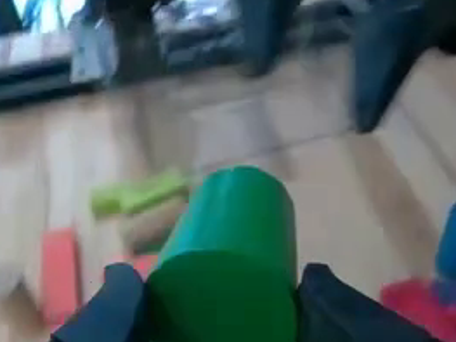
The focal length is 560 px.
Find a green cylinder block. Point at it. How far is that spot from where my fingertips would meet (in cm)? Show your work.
Where the fingertips would meet: pixel (218, 296), depth ≈ 11.0 cm
Green cylinder block: pixel (222, 289), depth ≈ 10.0 cm
Ahead = object depth - fingertip depth = 10.0 - 11.0 = -1.0 cm
Right of the fingertips ≈ 0.0 cm
Down from the fingertips ≈ -0.3 cm
Straight-line distance = √(ahead² + right² + down²) = √((-1.0)² + 0.0² + (-0.3)²) = 1.0 cm
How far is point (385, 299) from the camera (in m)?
0.40
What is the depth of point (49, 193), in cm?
57.0
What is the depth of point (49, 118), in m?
0.66
